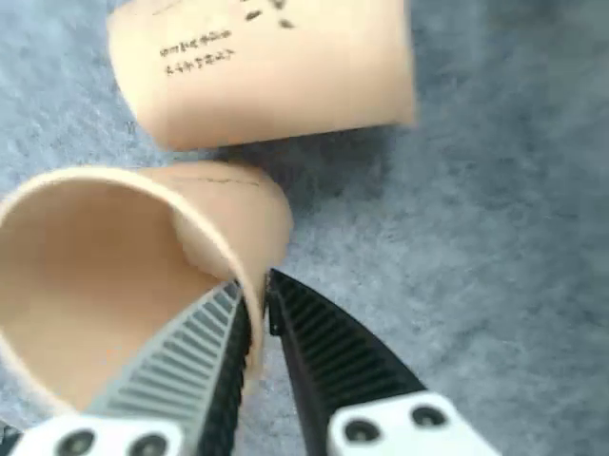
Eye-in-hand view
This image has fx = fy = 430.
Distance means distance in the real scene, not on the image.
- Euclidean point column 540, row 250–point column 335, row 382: 0.15 m
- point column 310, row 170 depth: 0.19 m
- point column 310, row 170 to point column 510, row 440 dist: 0.18 m
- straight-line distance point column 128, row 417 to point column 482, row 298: 0.17 m
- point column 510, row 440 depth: 0.22 m
